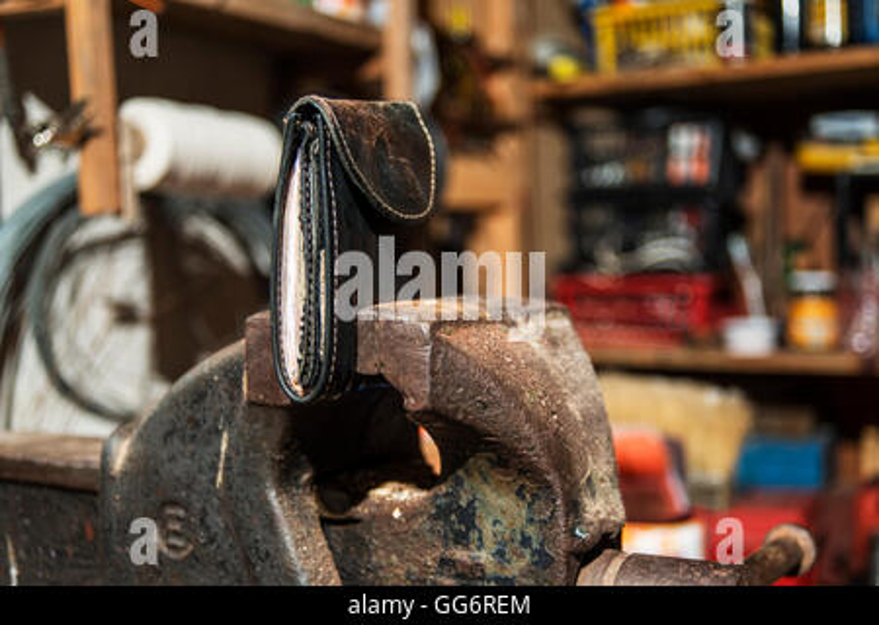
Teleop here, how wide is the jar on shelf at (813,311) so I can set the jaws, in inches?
~3.3 inches
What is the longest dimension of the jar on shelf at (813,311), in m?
~0.129 meters
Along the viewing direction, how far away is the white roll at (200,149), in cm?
~183.5 centimeters
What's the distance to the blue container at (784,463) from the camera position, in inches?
~97.9 inches
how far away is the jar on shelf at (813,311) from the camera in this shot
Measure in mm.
~2462 millimeters
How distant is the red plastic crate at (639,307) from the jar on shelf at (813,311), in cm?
~29.3 centimeters
